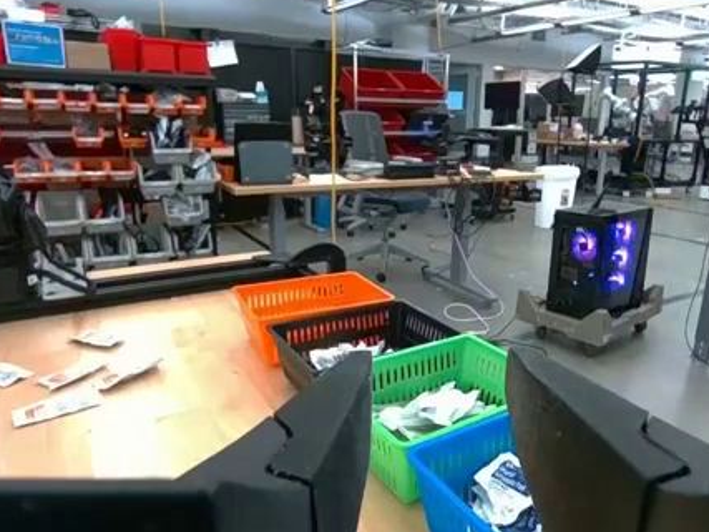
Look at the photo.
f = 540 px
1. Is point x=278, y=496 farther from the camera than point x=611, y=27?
no
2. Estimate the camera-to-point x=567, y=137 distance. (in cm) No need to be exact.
I'd estimate 464 cm.
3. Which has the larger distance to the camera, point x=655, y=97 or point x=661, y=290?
It's point x=655, y=97.
